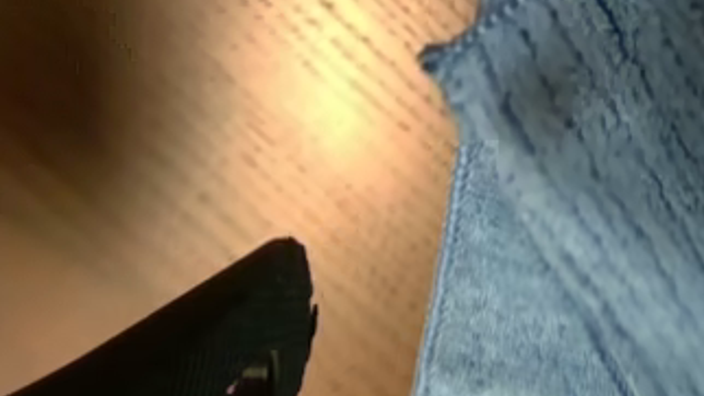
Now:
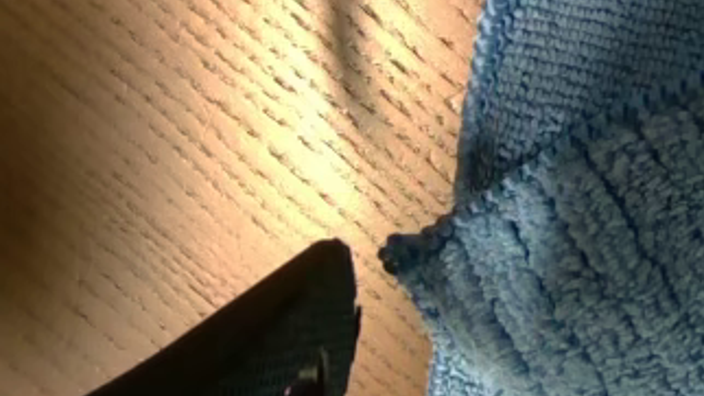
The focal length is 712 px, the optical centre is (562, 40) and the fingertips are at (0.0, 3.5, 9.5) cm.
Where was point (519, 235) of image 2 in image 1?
[528, 39]
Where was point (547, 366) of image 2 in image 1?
[549, 146]
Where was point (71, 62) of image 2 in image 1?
out of view
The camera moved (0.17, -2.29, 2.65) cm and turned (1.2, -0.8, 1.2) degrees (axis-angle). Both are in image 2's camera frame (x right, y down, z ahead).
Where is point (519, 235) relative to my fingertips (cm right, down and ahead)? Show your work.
Match in image 1: (528, 39)
Lens distortion: small
With the camera's turn undone = (528, 39) rotated by (-1.2, 0.8, -1.2) degrees = (538, 55)
Parallax in y = 55 - 235 = -180 px
Pixels from centre = 55 - 40 = 15 px
Depth = (focal length × move down - pixels from centre × move ahead) / parallax = (712 × (-2.29) - 15 × 2.65) / (-180) = (-1630.48 - 39.75) / (-180) = -1670.23 / (-180) = 9.3 cm
Right of the camera = (x - centre x) × depth / focal length = (519 - 562) × 9.3 / 712 = -0.6 cm
Down from the camera = (y - centre y) × depth / focal length = (235 - 40) × 9.3 / 712 = 2.5 cm
Offset = (right, down, depth) - fingertips = (-0.6, 2.5, 9.3) - (0.0, 3.5, 9.5) = (-0.6, -1.0, -0.2) cm
Would the fingertips close on that exact spot? yes
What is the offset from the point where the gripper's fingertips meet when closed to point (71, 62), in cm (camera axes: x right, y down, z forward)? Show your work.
Match in image 1: out of view, so can't triangulate
Depth ≈ 12.3 cm
Right of the camera = (x - centre x) × depth / focal length = (71 - 562) × 12.3 / 712 = -8.5 cm
Down from the camera = (y - centre y) × depth / focal length = (62 - 40) × 12.3 / 712 = 0.4 cm
Offset = (right, down, depth) - fingertips = (-8.5, 0.4, 12.3) - (0.0, 3.5, 9.5) = (-8.5, -3.1, 2.8) cm
Would the fingertips close on that exact spot? no
